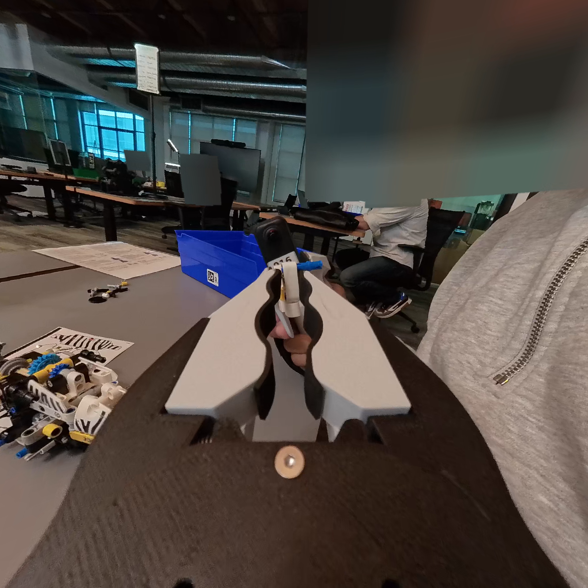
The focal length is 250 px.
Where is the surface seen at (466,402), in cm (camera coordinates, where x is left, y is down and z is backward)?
(-10.6, 6.7, -15.2)

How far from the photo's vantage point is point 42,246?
2665 mm

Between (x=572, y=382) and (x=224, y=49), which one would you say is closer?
(x=572, y=382)

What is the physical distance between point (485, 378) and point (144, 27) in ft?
21.39

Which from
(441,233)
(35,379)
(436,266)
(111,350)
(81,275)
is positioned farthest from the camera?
(436,266)

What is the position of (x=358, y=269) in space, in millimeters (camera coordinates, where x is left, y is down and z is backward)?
(-494, -188, -1883)

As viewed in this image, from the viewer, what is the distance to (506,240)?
21.0 centimetres

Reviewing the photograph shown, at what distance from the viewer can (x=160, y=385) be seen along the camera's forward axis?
6.9cm

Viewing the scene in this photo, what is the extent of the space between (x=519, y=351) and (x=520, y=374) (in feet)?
0.05

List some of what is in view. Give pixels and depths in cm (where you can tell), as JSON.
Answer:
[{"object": "blue bin", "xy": [219, 261], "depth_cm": 50.0}, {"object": "blue pin", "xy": [310, 265]}, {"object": "grey table", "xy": [152, 305], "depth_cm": 43.8}, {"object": "seated person", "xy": [391, 242], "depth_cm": 188.5}, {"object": "half-built lego vehicle", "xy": [54, 394], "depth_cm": 17.4}]

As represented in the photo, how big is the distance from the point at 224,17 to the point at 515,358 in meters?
5.45

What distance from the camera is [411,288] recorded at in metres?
2.02

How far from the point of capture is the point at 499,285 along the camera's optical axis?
178 mm

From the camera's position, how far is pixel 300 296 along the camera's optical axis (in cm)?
13.3

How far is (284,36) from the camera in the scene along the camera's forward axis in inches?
146.54

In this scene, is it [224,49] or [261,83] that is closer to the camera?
[224,49]

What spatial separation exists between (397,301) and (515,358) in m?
1.73

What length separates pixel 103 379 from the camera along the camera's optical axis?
0.660 ft
